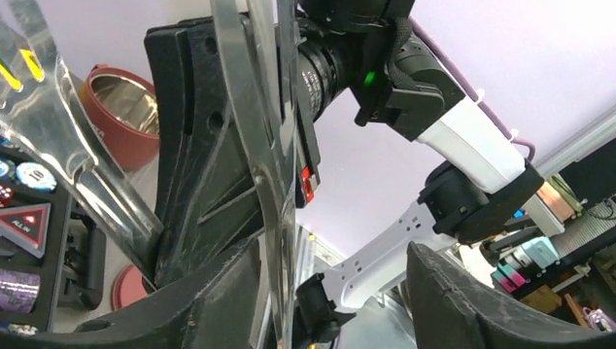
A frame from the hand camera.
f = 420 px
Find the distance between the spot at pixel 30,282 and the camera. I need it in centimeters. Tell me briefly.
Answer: The spot at pixel 30,282 sits 42.0 cm from the camera.
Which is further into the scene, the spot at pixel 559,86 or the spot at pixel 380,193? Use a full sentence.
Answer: Of the two, the spot at pixel 559,86 and the spot at pixel 380,193, the farther is the spot at pixel 380,193.
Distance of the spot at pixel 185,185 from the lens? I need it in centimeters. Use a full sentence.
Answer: The spot at pixel 185,185 has a depth from the camera of 19.0 cm.
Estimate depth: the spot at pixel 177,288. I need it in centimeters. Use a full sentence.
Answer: The camera's distance to the spot at pixel 177,288 comes out to 9.8 cm.
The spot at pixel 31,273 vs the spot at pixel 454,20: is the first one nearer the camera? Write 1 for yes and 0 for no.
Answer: 1
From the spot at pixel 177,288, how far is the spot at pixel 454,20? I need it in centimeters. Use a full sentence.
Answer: A string stretched from the spot at pixel 177,288 to the spot at pixel 454,20 would measure 73.5 cm.
